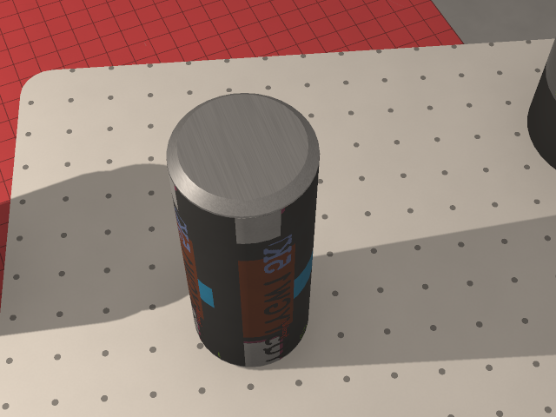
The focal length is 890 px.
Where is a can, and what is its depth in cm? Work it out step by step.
Position in the image: (246, 222)
Opposite edges: (178, 230), (314, 230)
Size in pixels = 314 - 178 = 136 px
True size ~ 5.0 cm
Distance = focal length * true size / size in pixels = 890 * 5.0 / 136 = 32.7 cm
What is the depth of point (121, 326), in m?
0.416
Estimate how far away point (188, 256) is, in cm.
34.1
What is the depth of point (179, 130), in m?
0.310
